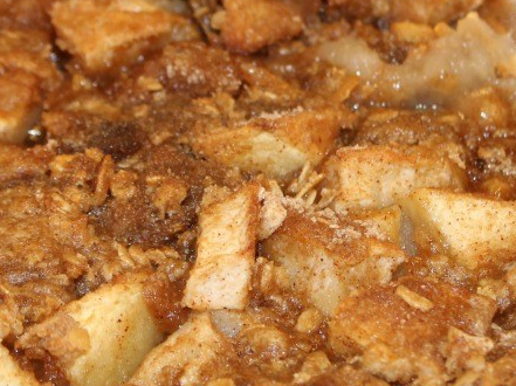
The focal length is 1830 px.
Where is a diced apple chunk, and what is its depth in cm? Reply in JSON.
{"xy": [274, 142], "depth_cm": 37.1}
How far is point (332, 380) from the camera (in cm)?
32.8
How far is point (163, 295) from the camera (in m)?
0.349
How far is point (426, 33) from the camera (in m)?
0.403
